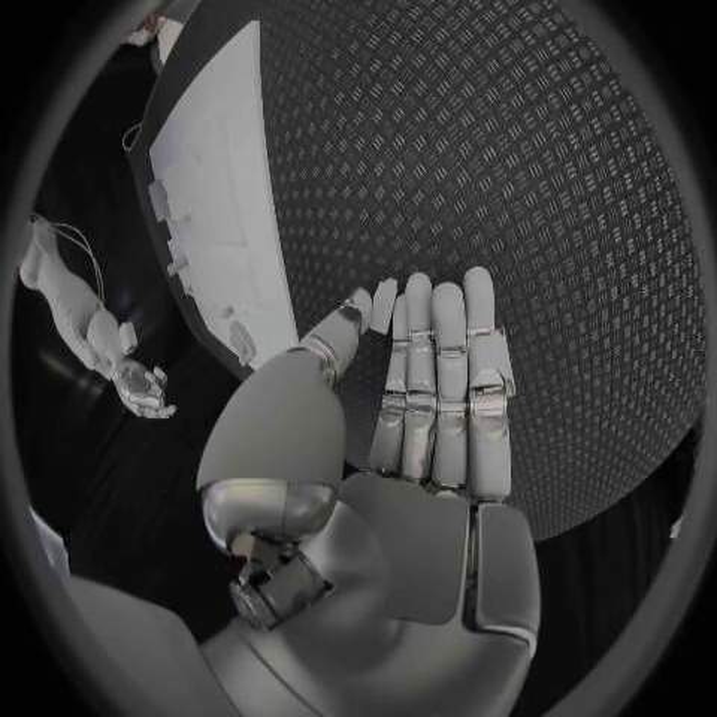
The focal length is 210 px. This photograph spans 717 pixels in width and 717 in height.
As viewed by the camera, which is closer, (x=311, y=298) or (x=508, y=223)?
(x=508, y=223)

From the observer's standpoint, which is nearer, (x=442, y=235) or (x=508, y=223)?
(x=508, y=223)

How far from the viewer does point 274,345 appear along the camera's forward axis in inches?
10.70

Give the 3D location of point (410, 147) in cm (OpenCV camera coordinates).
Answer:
(2.6, -9.0, 8.3)

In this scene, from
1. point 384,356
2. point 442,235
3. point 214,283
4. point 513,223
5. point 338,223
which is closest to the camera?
point 513,223

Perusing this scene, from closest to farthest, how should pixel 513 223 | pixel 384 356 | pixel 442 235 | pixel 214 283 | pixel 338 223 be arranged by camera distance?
pixel 513 223 → pixel 442 235 → pixel 338 223 → pixel 384 356 → pixel 214 283

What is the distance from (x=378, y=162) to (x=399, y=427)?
0.122 m

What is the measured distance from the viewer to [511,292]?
0.311 feet

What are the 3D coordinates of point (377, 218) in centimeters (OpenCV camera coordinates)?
(1.0, -7.0, 11.5)

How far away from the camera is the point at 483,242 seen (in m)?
0.091

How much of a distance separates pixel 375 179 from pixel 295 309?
0.459 feet

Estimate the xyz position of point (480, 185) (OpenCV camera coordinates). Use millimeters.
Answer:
(60, -70, 77)

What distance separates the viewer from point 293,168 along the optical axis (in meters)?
0.119

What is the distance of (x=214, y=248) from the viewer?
219mm

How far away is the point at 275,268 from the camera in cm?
18.3

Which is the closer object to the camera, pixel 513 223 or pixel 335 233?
pixel 513 223

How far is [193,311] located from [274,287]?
0.495 m

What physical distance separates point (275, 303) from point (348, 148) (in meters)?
0.158

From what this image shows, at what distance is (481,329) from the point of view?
8.7 cm

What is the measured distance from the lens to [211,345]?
1.785 feet

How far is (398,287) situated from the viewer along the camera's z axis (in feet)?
0.439

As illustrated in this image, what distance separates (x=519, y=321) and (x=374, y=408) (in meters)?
0.165
